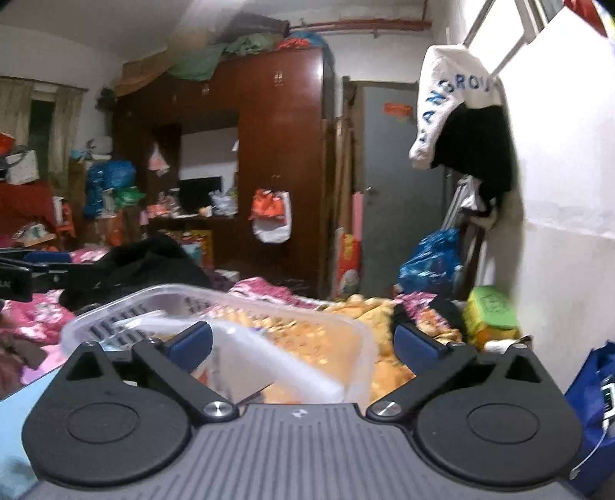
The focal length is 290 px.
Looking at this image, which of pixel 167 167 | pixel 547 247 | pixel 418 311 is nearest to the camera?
pixel 547 247

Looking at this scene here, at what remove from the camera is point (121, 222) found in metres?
2.581

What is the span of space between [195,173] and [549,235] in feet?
11.025

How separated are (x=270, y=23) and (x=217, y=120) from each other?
1222 millimetres

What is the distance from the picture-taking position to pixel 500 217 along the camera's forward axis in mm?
1105

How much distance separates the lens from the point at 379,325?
1028 mm

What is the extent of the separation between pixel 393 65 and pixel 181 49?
2.314m

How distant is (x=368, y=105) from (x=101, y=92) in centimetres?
347.5

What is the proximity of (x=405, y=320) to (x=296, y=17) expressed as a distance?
3.240 m

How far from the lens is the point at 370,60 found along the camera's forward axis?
2.438 m

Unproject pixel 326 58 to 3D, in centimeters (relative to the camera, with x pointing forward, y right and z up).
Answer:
(223.8, 20.5, 188.1)

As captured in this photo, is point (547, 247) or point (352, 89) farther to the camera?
point (352, 89)

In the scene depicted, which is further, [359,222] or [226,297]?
[359,222]

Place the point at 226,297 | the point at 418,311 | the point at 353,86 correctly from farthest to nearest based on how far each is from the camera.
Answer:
the point at 353,86 > the point at 418,311 > the point at 226,297

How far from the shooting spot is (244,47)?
2.191 meters

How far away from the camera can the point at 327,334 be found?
11.71 inches

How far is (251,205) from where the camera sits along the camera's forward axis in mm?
2535

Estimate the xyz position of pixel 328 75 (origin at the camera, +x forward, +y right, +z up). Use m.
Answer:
(2.328, 0.224, 1.728)

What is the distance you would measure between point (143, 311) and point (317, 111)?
2.309 meters

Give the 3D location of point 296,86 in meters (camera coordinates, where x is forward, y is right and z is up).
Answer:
(2.186, -0.079, 1.493)

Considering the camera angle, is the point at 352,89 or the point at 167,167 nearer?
the point at 352,89

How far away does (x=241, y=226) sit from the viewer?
102.27 inches

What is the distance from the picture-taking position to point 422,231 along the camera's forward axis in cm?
248.1
